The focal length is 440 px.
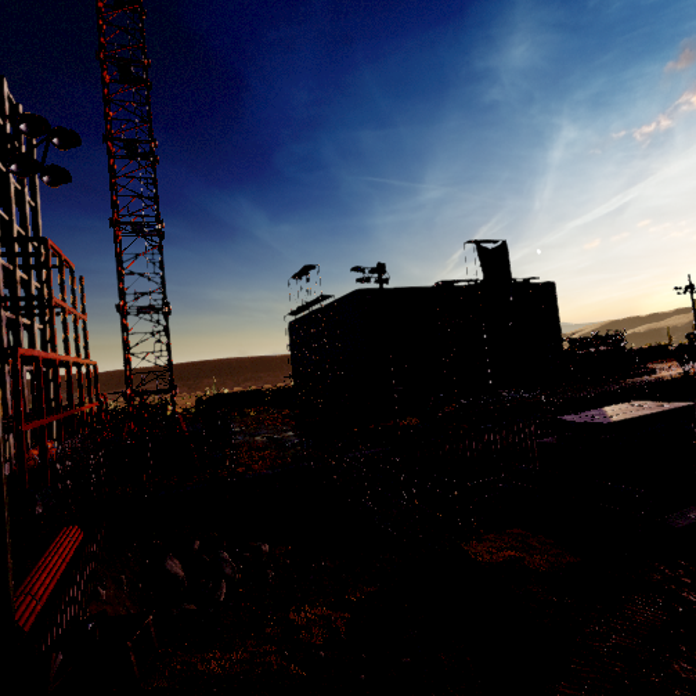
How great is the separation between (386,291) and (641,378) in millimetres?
30980

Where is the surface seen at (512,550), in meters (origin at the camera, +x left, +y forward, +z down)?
(-4.38, 11.54, 5.27)

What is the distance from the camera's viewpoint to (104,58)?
1046 inches

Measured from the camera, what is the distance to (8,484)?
29.0m

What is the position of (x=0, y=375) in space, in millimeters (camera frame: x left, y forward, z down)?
(24545, 33217, 1876)

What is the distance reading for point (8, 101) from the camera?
4074cm

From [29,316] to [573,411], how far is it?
160 feet

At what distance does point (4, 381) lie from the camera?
109 ft

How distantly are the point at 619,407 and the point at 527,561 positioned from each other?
6481 millimetres

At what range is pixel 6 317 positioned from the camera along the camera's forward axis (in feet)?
118

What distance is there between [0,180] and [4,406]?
19.6 metres

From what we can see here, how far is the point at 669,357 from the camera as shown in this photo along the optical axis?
221 ft

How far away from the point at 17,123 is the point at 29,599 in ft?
35.6

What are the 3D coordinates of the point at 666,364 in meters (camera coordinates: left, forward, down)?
(-45.87, 60.84, 2.27)

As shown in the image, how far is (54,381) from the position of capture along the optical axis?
102 feet

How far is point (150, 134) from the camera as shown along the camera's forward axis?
88.9 feet

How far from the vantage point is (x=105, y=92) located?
26478 millimetres
